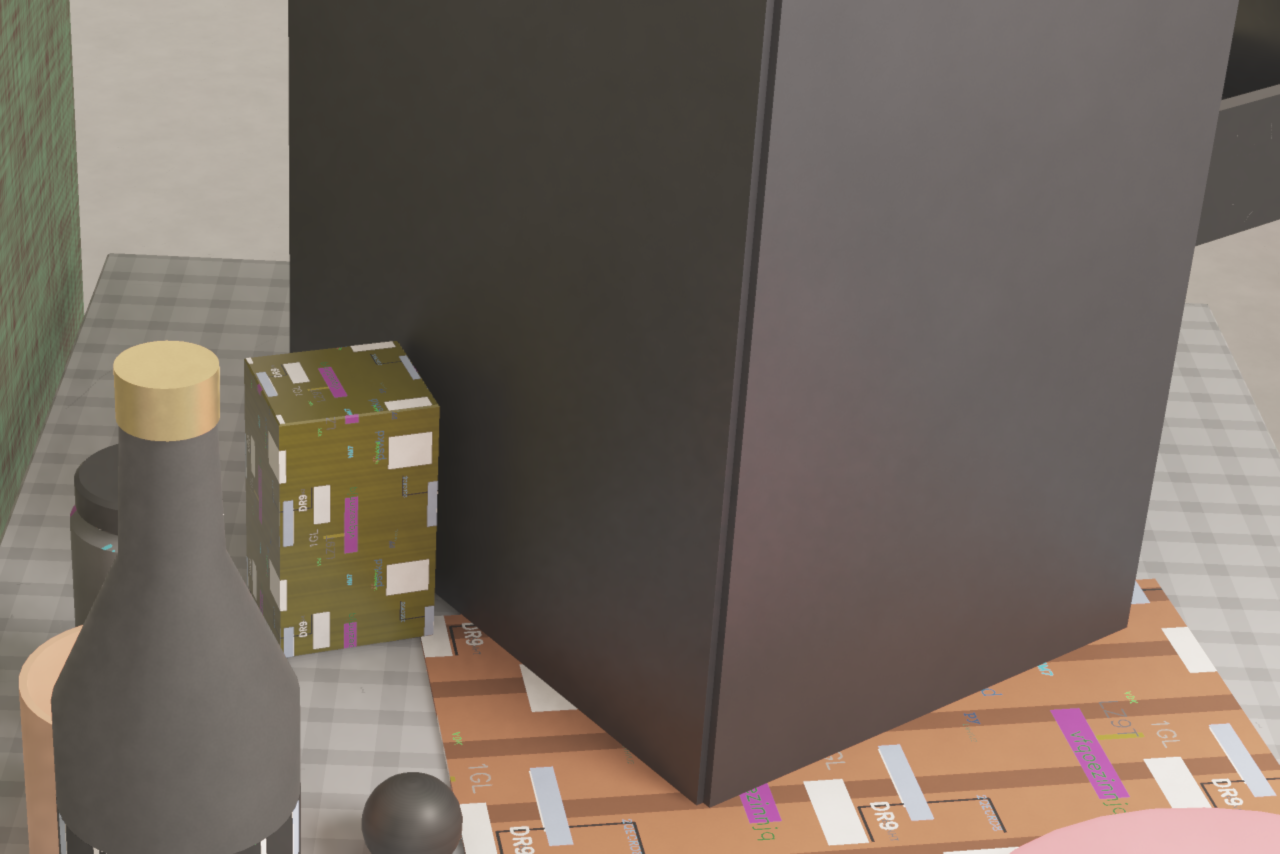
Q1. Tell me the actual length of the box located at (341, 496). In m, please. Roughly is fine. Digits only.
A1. 0.13

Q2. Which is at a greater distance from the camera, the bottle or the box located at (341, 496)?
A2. box

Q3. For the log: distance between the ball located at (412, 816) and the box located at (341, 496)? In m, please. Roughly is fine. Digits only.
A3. 0.17

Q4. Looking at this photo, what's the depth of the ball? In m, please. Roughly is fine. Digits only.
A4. 1.01

